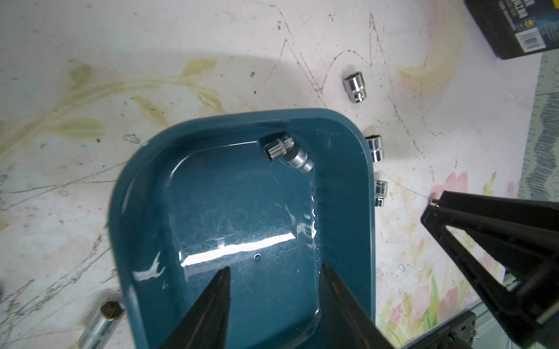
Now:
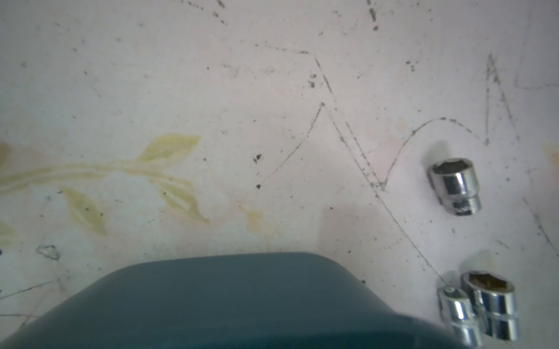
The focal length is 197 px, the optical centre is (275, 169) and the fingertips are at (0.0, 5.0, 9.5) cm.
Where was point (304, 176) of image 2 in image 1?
[279, 85]
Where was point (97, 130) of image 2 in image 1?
[150, 56]
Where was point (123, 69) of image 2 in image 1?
[162, 12]
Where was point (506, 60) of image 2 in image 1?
[378, 16]
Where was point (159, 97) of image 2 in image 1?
[188, 33]
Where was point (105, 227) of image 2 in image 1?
[166, 121]
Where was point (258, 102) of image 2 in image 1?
[249, 38]
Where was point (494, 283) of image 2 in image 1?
[374, 136]
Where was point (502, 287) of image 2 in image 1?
[376, 136]
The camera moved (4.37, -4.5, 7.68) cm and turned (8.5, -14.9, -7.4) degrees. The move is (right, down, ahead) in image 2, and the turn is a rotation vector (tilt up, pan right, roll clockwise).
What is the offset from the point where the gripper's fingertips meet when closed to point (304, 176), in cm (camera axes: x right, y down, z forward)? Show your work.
In image 1: (279, 85)
Lens distortion: small, but non-square pixels can throw off triangulation
Depth ~ 10.6 cm
Right of the camera = (x - centre x) * depth / focal length = (304 - 275) * 10.6 / 197 = 1.6 cm
Down from the camera = (y - centre y) * depth / focal length = (176 - 169) * 10.6 / 197 = 0.4 cm
From the fingertips = (right, down, depth) - fingertips = (1.6, 0.4, 10.6) - (0.0, 5.0, 9.5) = (1.6, -4.6, 1.1) cm
Between the fingers? no
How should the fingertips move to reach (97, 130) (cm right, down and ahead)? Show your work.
In image 1: (150, 56)
Lens distortion: small
With the camera's turn undone = (150, 56) rotated by (-8.5, 14.9, 7.4) degrees = (229, 92)
Disparity in x = 229 - 97 = 132 px
Pixels from centre = 229 - 275 = -46 px
Depth = (focal length * move right - pixels from centre * move ahead) / disparity = (197 * 4.37 - (-46) * 7.68) / 132 = (860.89 - (-353.28)) / 132 = 1214.17 / 132 = 9.2 cm
Right of the camera = (x - centre x) * depth / focal length = (97 - 275) * 9.2 / 197 = -8.3 cm
Down from the camera = (y - centre y) * depth / focal length = (130 - 169) * 9.2 / 197 = -1.8 cm
From the fingertips = (right, down, depth) - fingertips = (-8.3, -1.8, 9.2) - (0.0, 5.0, 9.5) = (-8.3, -6.8, -0.3) cm
Between the fingers? no
